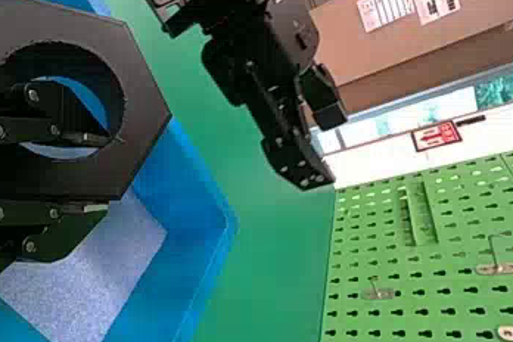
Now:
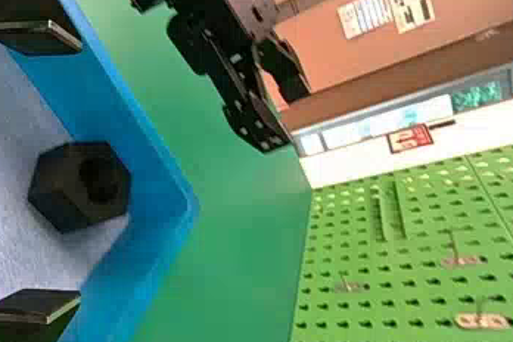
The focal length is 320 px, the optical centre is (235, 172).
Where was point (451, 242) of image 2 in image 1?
[489, 248]
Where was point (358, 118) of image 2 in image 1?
[377, 113]
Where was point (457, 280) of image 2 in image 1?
[497, 289]
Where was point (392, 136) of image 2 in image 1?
[417, 133]
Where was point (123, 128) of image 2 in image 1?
[161, 146]
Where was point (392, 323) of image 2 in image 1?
[427, 333]
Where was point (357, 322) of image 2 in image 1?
[389, 330]
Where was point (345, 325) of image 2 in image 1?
[377, 333]
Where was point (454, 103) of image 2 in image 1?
[477, 95]
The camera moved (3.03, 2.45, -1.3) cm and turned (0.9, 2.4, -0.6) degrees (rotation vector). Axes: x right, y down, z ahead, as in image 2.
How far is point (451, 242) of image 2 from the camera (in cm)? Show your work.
Same point in image 1: (489, 248)
Lens distortion: small
Corrected for the turn = (489, 248) rotated by (-0.9, -2.4, 0.6) degrees = (468, 253)
Shift in x = 468 − 451 = 17 px
Pixels from centre = 468 − 235 = 233 px
Depth = (focal length × move right − pixels from centre × move ahead) ÷ shift = (320 × 3.03 − 233 × (-1.3)) ÷ 17 = (969.6 − (-302.9)) ÷ 17 = 1272.5 ÷ 17 = 74.9 cm
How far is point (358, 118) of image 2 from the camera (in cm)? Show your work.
Same point in image 1: (377, 113)
Lens distortion: small
Corrected for the turn = (377, 113) rotated by (-0.9, -2.4, 0.6) degrees = (361, 121)
Shift in x = 361 − 358 = 3 px, too small to triangulate
Depth by eye ≈ 287.1 cm
